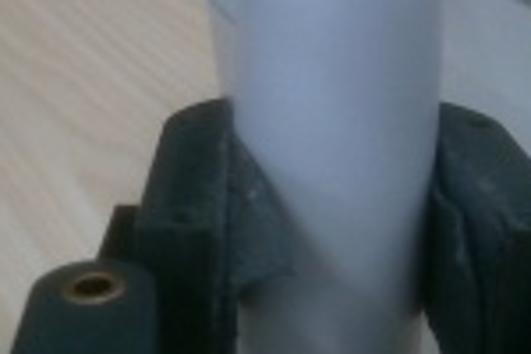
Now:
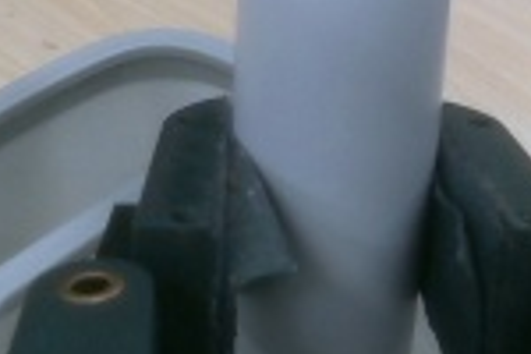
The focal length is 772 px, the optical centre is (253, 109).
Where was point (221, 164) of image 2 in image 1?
on the gripper
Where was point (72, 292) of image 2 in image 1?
on the gripper
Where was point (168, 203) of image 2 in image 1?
on the gripper
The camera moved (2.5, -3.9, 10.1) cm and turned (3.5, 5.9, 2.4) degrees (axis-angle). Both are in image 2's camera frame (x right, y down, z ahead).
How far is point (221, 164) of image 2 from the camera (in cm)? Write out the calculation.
Match in image 1: it moves with the camera, so can't triangulate
Depth by eye: about 8.7 cm
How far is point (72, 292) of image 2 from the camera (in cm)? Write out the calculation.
Match in image 1: it moves with the camera, so can't triangulate
Depth by eye: about 6.9 cm
